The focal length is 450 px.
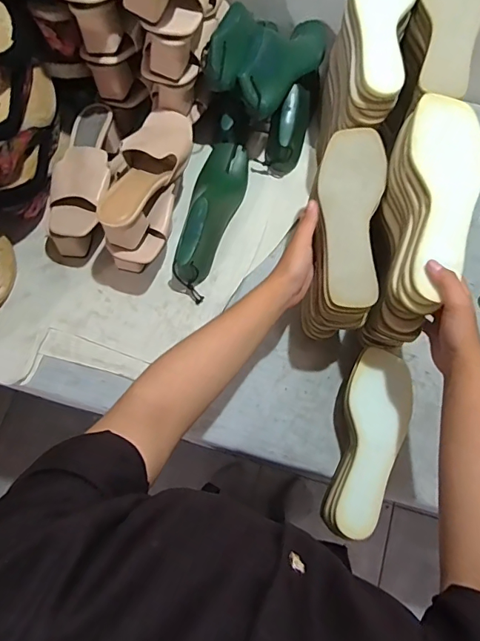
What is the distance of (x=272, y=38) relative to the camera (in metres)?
0.67

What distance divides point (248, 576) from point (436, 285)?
32.7 cm

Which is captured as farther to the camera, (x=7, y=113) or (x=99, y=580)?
(x=7, y=113)

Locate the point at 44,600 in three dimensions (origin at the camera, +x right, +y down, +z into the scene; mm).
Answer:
(-93, 133, 211)

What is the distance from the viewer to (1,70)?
0.56 meters

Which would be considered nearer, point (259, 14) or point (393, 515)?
point (259, 14)

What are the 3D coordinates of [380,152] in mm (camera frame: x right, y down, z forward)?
(182, -217, 577)

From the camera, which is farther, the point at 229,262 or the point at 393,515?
the point at 393,515

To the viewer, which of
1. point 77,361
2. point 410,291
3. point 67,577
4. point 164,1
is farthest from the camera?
point 77,361

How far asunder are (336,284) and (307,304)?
6.33 inches

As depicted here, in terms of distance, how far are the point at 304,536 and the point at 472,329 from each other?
0.26m

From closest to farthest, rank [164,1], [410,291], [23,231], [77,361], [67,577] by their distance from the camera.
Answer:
[67,577] < [410,291] < [164,1] < [77,361] < [23,231]

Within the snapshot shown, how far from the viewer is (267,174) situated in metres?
0.77

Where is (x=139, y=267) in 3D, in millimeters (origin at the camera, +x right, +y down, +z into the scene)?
(-160, -84, 709)

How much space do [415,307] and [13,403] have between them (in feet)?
4.36

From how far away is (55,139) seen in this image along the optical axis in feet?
2.46

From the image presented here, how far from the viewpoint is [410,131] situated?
20.13 inches

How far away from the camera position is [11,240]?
72.3 cm

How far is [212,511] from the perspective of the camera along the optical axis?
330mm

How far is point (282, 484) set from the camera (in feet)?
4.21

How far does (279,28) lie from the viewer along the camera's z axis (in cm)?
78.9

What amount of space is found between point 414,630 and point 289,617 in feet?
0.33

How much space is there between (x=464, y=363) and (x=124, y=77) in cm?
63.5
